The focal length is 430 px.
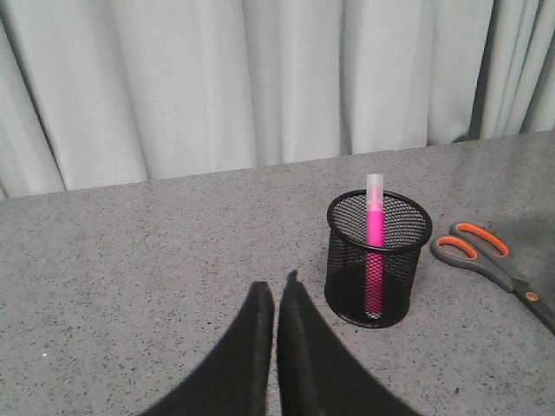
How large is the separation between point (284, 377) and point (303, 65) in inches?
20.57

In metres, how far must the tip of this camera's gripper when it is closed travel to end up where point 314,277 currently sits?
0.33

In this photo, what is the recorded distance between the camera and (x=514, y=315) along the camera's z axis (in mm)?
403

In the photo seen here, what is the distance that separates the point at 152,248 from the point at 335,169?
289mm

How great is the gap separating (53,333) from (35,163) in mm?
252

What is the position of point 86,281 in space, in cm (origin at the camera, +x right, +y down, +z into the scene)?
(-19.4, 9.1, 43.5)

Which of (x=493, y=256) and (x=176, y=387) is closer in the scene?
(x=176, y=387)

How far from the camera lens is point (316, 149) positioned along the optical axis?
0.66 meters

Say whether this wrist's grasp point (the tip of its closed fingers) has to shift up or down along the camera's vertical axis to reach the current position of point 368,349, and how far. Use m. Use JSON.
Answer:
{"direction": "down", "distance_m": 0.103}

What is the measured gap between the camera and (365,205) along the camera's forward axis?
409 mm

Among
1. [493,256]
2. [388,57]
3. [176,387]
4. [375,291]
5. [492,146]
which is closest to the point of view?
[176,387]

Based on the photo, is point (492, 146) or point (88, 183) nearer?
point (88, 183)

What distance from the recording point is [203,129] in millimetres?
590

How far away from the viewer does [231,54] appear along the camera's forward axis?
531 mm

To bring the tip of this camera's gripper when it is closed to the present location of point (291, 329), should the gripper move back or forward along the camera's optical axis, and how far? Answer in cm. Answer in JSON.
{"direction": "back", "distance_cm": 3.0}

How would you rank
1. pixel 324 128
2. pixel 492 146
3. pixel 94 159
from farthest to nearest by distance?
1. pixel 492 146
2. pixel 324 128
3. pixel 94 159

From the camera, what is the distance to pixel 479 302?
417mm

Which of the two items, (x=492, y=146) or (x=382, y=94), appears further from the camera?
(x=492, y=146)

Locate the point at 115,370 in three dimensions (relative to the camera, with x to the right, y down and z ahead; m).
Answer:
(-0.132, 0.147, 0.352)

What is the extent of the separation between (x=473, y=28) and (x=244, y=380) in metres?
0.69

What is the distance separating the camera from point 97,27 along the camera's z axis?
1.592ft

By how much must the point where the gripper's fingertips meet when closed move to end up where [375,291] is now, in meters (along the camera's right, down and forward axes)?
(0.084, 0.054, 0.251)

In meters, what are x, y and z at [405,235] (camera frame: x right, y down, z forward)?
(0.116, 0.040, 0.389)

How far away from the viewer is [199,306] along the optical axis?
0.41 metres

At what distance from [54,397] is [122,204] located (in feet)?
0.85

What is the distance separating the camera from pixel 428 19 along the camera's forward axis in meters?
0.58

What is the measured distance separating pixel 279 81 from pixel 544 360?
435 mm
